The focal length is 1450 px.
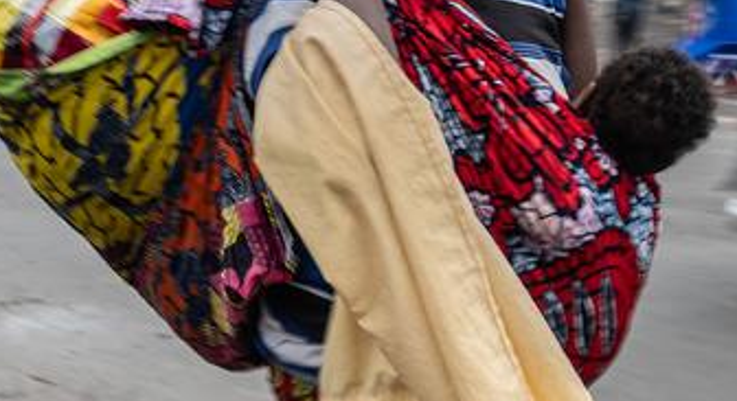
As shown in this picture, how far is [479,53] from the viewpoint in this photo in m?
1.58

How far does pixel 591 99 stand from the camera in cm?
166

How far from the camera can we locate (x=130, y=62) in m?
1.68

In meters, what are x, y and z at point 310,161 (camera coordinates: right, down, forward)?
(-0.06, -0.04, 1.49)

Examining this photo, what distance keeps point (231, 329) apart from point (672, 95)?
0.61 meters

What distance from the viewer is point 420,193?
149 centimetres

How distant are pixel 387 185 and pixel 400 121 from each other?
0.22 feet

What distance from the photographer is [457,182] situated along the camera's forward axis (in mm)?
1499

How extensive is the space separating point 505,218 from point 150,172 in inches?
17.6

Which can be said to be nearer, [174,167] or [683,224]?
[174,167]

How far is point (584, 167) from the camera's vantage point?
1.60m

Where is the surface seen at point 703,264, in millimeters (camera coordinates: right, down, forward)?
(1264, 245, 5397)

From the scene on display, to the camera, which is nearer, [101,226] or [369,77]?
[369,77]

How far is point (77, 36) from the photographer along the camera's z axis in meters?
1.67

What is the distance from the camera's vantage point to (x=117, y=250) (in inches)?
74.7

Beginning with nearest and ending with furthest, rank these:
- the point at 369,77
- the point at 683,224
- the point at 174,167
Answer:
the point at 369,77 → the point at 174,167 → the point at 683,224

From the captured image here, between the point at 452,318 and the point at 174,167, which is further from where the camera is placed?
the point at 174,167

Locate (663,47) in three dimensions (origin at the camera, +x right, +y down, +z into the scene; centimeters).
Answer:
(34, -18, 166)

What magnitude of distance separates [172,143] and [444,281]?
43 centimetres

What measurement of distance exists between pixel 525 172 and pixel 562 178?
4 centimetres

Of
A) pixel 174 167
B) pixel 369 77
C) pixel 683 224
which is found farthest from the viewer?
pixel 683 224

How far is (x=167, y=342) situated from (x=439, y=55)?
3259 millimetres

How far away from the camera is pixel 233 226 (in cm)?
170
